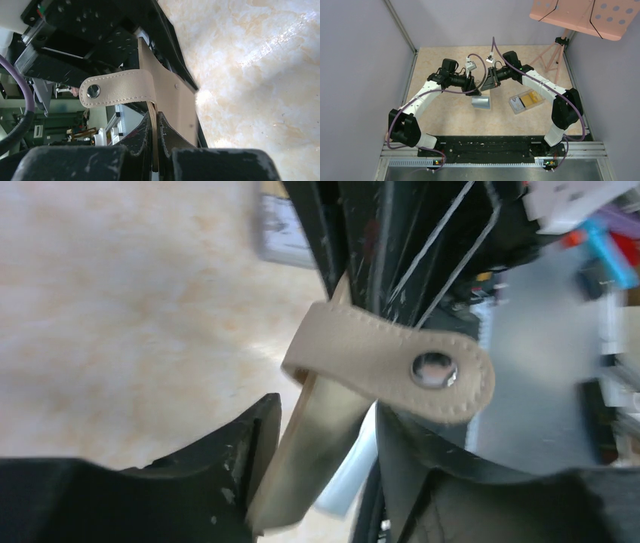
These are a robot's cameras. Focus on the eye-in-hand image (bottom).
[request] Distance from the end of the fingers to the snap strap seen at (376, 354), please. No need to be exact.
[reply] Approximately 8 cm
